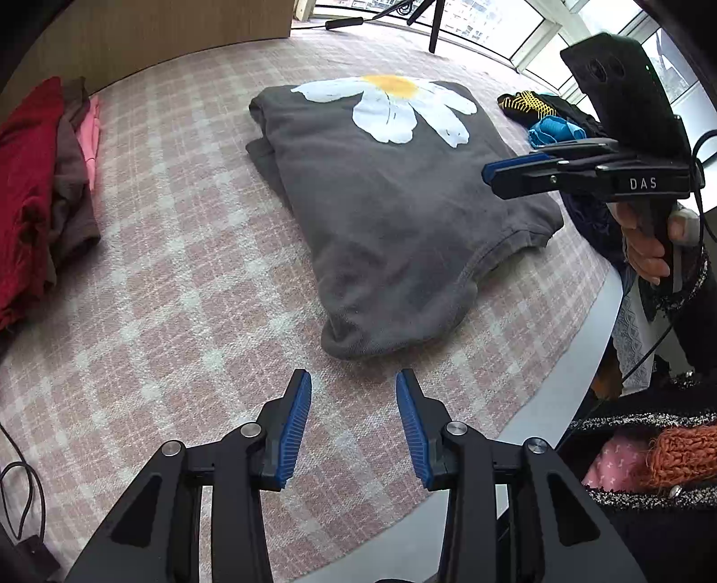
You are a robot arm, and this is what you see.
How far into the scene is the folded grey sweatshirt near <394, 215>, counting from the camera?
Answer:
158 millimetres
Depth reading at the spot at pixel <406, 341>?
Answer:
150 millimetres
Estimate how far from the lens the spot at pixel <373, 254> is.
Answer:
152 millimetres
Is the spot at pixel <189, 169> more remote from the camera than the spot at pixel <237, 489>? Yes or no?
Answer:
yes
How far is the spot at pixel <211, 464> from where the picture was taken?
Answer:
62 millimetres
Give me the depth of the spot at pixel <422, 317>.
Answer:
156 millimetres
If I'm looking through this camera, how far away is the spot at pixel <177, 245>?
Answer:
152 millimetres
